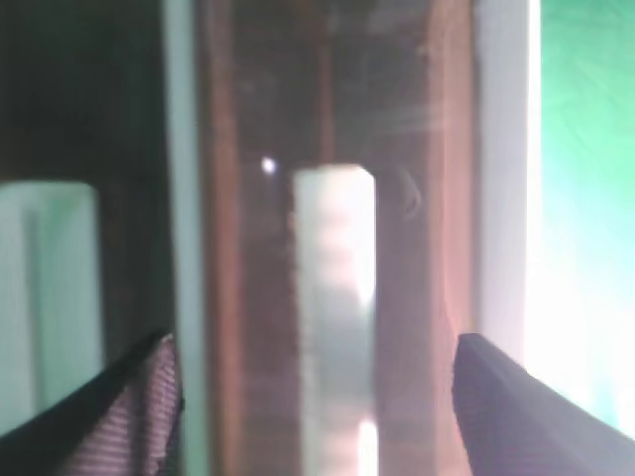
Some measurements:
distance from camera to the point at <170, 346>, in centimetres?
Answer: 10.9
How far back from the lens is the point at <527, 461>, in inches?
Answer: 3.3
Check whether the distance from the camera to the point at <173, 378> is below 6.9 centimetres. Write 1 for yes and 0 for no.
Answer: 0
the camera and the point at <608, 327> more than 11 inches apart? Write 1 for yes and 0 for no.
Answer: 1
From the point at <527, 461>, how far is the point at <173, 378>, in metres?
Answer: 0.075
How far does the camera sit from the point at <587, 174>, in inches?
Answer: 13.7
